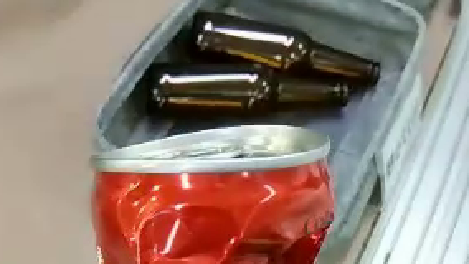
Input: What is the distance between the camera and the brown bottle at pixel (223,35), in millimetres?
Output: 570 mm.
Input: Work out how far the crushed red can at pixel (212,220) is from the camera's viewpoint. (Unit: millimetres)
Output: 119 mm.
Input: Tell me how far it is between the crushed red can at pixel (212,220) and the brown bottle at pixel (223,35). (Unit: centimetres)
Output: 48.5 cm.
